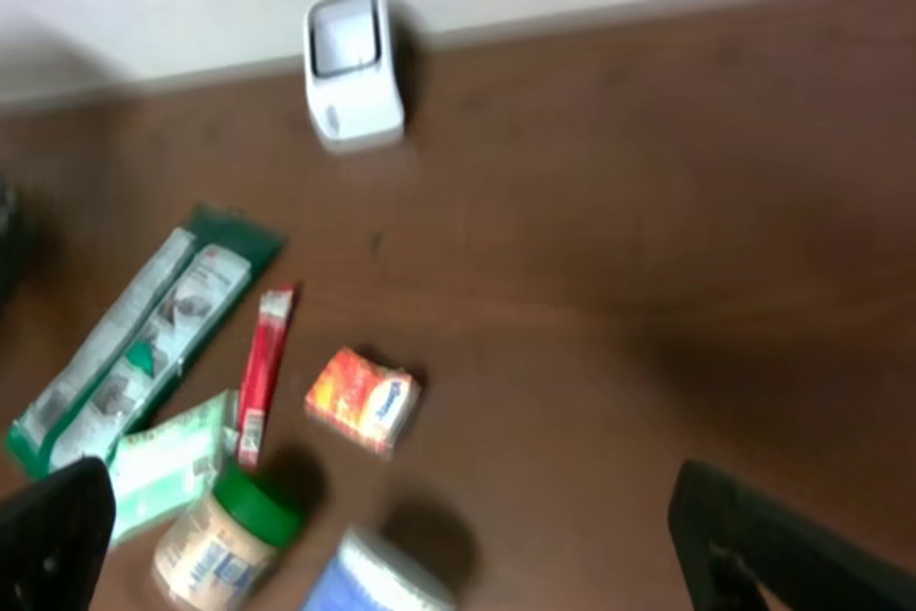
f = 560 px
How far away along the pointing direction is the green-lidded jar at x=241, y=526 from the gripper fingertips? -> 191 millimetres.
Please report the left/right offset of the green-lidded jar at x=241, y=526 from the gripper. -> Left: 94 millimetres.
How far above or below the gripper's pointing line is the green-lidded jar at x=241, y=526 in the wrist camera image? -> Down: 206 millimetres.
